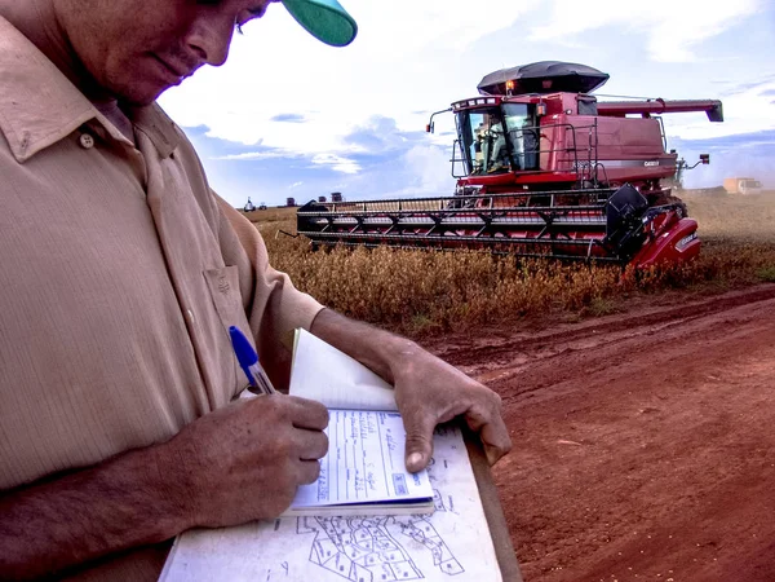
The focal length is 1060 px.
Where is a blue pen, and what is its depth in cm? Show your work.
Position in the image: (249, 361)
Opposite edges: (230, 327), (268, 393)
Apparent size = sqrt((268 - 230)**2 + (393 - 327)**2) = 76 px
Real size ~ 6.7 cm
Distance = focal length * real size / apparent size = 1060 * 6.7 / 76 = 93.4 cm
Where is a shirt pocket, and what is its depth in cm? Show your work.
Position in the image: (227, 316)
Opposite edges: (222, 267), (238, 392)
Apparent size = sqrt((238 - 222)**2 + (392 - 267)**2) = 126 px
Real size ~ 11.9 cm
Distance = focal length * real size / apparent size = 1060 * 11.9 / 126 = 100.1 cm
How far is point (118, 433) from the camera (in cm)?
82.3
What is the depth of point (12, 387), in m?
0.777
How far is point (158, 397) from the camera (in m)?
0.845
